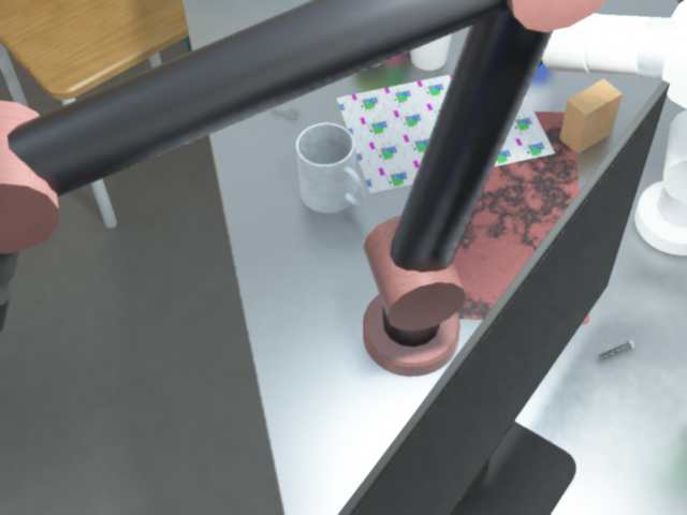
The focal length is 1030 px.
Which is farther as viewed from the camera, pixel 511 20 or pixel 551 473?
pixel 551 473

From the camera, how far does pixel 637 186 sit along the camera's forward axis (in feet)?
3.780

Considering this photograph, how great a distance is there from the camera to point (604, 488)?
50.32 inches

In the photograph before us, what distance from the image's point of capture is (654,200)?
1.499m

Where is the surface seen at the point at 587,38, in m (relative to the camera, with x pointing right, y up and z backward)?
(0.289, 0.260, -1.222)

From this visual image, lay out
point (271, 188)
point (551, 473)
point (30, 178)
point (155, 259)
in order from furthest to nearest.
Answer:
1. point (155, 259)
2. point (271, 188)
3. point (551, 473)
4. point (30, 178)

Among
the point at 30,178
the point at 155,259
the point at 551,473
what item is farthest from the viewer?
the point at 155,259

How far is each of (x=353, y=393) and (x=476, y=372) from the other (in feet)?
1.563

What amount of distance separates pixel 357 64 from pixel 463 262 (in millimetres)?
599

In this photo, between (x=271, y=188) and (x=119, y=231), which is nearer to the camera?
(x=271, y=188)

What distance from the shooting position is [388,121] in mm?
1654

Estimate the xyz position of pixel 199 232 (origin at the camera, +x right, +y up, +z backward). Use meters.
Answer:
(-0.345, 0.060, -2.468)

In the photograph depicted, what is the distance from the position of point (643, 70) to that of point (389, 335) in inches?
18.26

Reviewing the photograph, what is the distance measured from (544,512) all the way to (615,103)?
0.647m

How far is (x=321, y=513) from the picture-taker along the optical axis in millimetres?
1270

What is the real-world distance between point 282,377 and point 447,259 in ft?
0.998

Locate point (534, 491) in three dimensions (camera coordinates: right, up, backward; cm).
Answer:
(23.4, -28.8, -126.8)

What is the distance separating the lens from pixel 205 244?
2446 mm

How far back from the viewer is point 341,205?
154.2cm

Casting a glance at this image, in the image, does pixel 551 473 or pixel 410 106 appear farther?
pixel 410 106

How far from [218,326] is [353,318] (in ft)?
3.027

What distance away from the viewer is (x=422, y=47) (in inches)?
65.97

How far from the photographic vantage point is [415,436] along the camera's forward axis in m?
0.832
